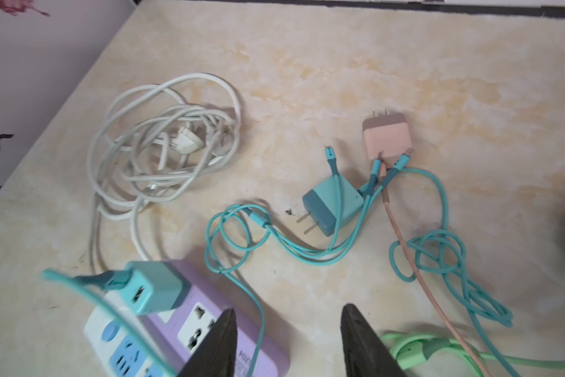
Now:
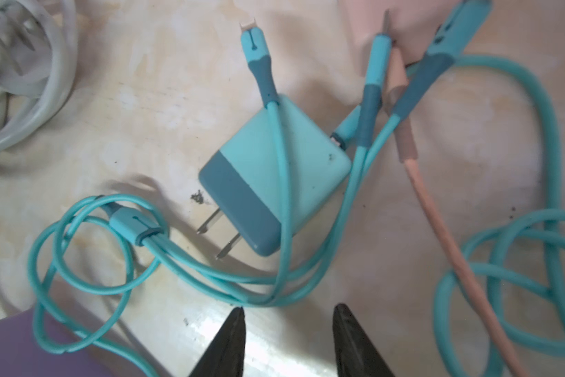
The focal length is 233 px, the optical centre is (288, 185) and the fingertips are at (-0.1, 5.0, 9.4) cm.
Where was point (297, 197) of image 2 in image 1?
[343, 211]
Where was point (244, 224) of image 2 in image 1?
[322, 218]
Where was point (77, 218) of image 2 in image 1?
[231, 213]
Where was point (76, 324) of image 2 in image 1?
[218, 265]
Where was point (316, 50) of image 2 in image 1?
[353, 156]
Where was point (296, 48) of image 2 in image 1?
[344, 154]
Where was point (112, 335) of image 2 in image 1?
[233, 275]
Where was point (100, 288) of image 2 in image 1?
[237, 246]
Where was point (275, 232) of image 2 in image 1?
[333, 222]
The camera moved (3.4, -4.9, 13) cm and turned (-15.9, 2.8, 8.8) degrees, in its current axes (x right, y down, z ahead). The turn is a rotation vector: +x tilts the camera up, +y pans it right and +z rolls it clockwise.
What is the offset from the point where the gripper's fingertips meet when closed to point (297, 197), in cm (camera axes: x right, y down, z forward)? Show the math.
In image 1: (343, 211)
Lens distortion: small
Without the rotation = (343, 211) rotated by (15.9, -2.8, -8.8) degrees = (330, 138)
Shift in y = 138 - 197 = -59 px
Pixels from centre = 138 - 185 = -47 px
Depth = (focal length × move down - pixels from centre × move ahead) / shift = (233 × (-4.9) - (-47) × 13) / (-59) = (-1141.7 - (-611)) / (-59) = -530.7 / (-59) = 9.0 cm
Right of the camera = (x - centre x) × depth / focal length = (297 - 288) × 9.0 / 233 = 0.3 cm
Down from the camera = (y - centre y) × depth / focal length = (197 - 185) × 9.0 / 233 = 0.5 cm
Offset = (right, down, depth) - fingertips = (0.3, 0.5, 9.0) - (-0.1, 5.0, 9.4) = (0.4, -4.5, -0.4) cm
Would the fingertips close on that exact spot? no
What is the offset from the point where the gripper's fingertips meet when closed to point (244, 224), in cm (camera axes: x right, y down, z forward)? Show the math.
In image 1: (322, 218)
Lens distortion: small
Without the rotation = (322, 218) rotated by (15.9, -2.8, -8.8) degrees = (310, 148)
Shift in y = 148 - 224 = -76 px
Pixels from centre = 148 - 185 = -37 px
Depth = (focal length × move down - pixels from centre × move ahead) / shift = (233 × (-4.9) - (-37) × 13) / (-76) = (-1141.7 - (-481)) / (-76) = -660.7 / (-76) = 8.7 cm
Right of the camera = (x - centre x) × depth / focal length = (244 - 288) × 8.7 / 233 = -1.6 cm
Down from the camera = (y - centre y) × depth / focal length = (224 - 185) × 8.7 / 233 = 1.5 cm
Offset = (right, down, depth) - fingertips = (-1.6, 1.5, 8.7) - (-0.1, 5.0, 9.4) = (-1.5, -3.5, -0.7) cm
Would the fingertips close on that exact spot? no
